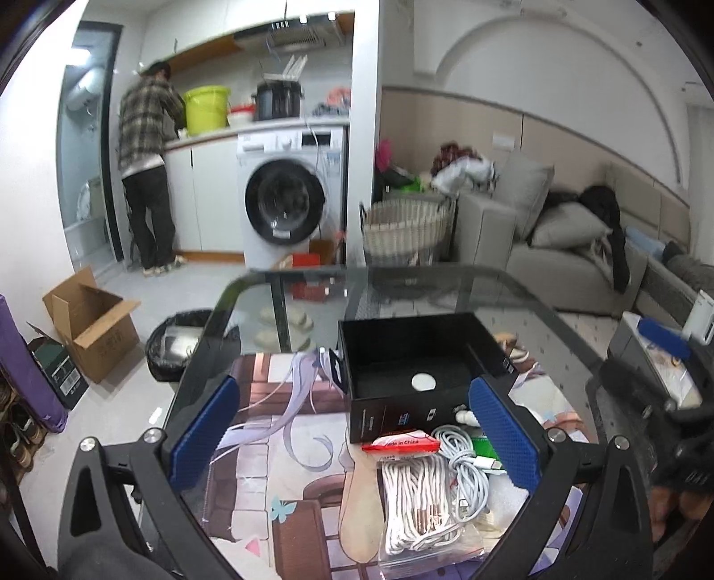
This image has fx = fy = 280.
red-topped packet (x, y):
column 400, row 444
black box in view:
yep
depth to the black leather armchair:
no black leather armchair in this image
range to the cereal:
not in view
